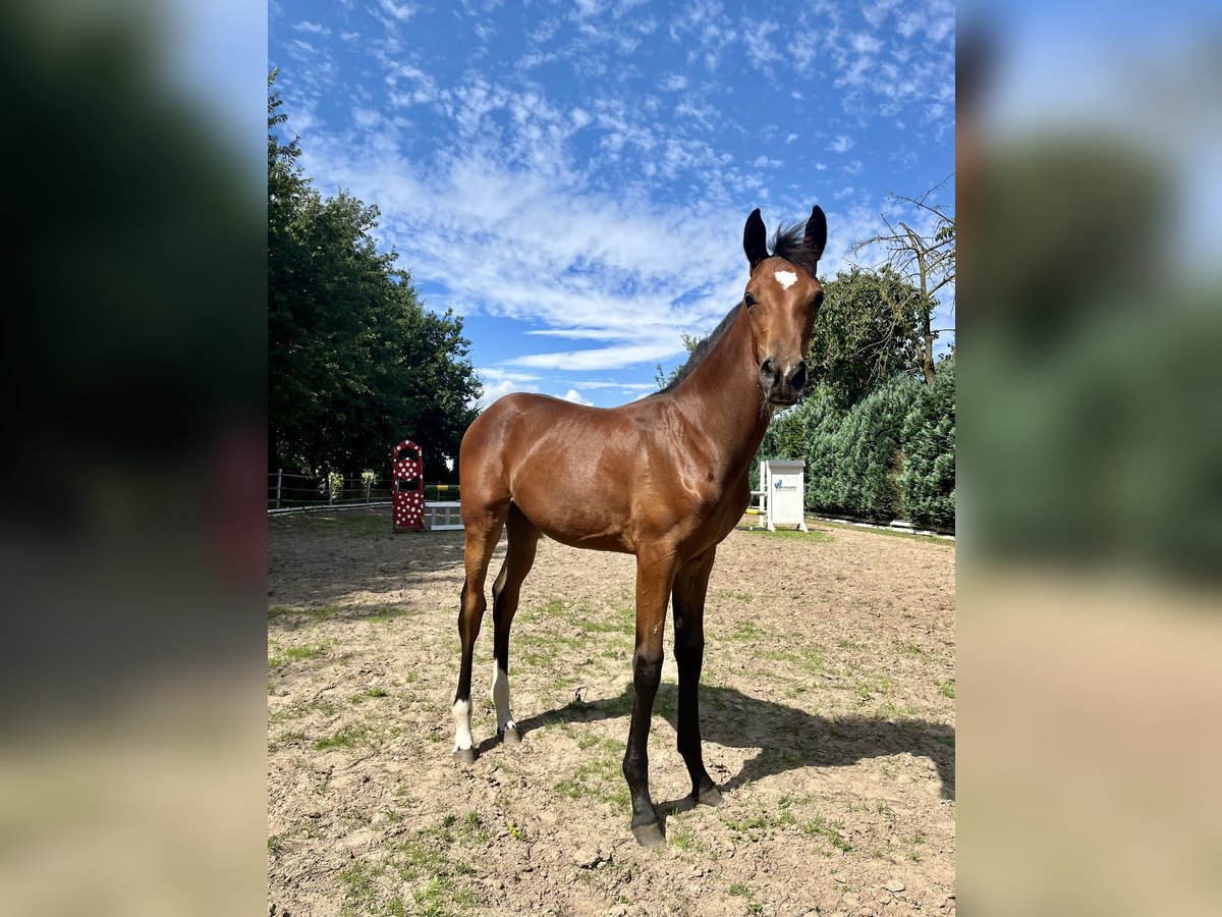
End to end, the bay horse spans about 164cm.
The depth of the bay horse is 176cm.
